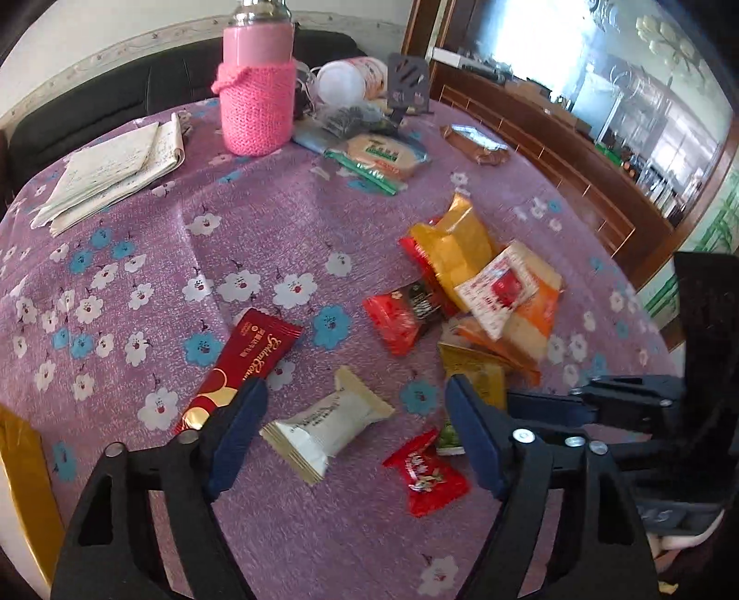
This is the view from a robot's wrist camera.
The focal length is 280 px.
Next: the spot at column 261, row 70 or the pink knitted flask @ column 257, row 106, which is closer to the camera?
The spot at column 261, row 70 is closer to the camera.

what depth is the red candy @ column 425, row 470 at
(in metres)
0.114 metres or so.

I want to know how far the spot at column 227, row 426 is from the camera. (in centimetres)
Maybe 7.7 centimetres.

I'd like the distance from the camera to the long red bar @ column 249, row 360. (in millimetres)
The long red bar @ column 249, row 360 sits about 138 millimetres away.

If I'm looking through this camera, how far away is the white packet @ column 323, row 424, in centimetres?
It's about 12.1 centimetres away.

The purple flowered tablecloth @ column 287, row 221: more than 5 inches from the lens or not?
Yes.

